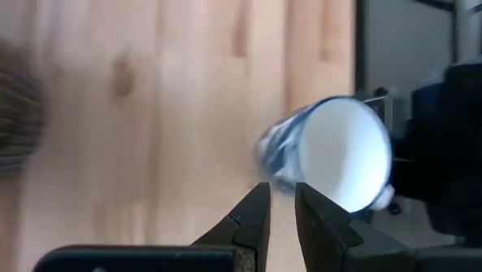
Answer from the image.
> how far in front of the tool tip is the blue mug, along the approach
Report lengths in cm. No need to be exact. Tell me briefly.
Approximately 8 cm.
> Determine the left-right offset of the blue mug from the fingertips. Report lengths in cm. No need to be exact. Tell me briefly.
3 cm right, more or less.
